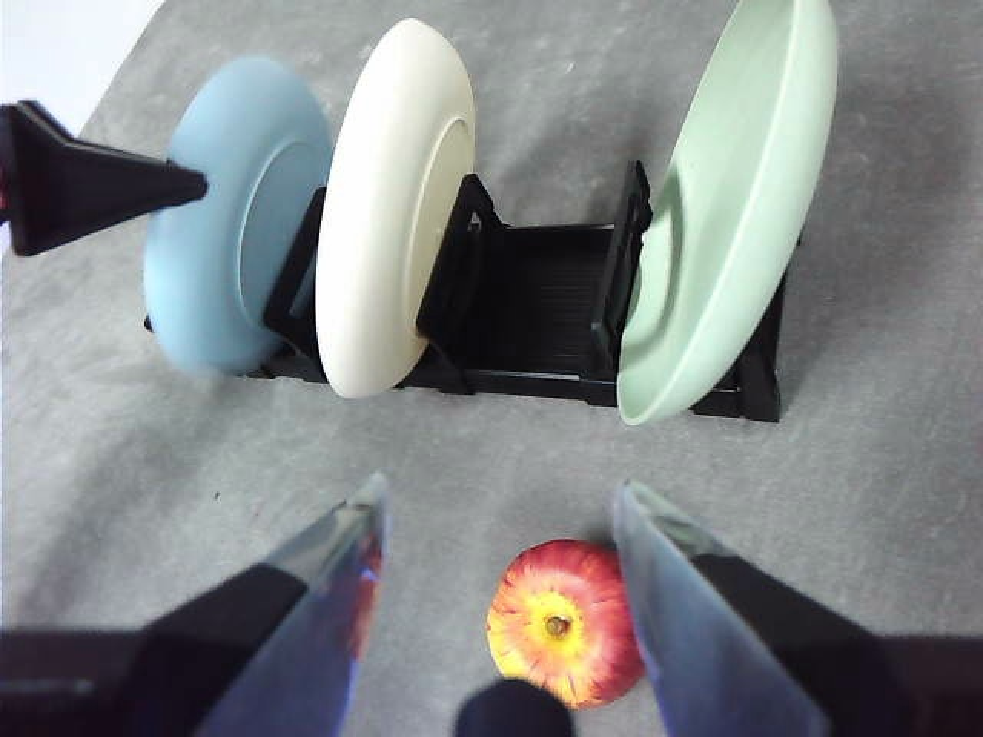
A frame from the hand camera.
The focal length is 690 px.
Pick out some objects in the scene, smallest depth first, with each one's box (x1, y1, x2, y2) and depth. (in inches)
red apple: [487, 540, 644, 709]; 11.3 in
cream plate: [315, 20, 475, 398]; 11.6 in
light green plate: [617, 0, 837, 424]; 14.9 in
blue plate: [144, 57, 332, 373]; 15.0 in

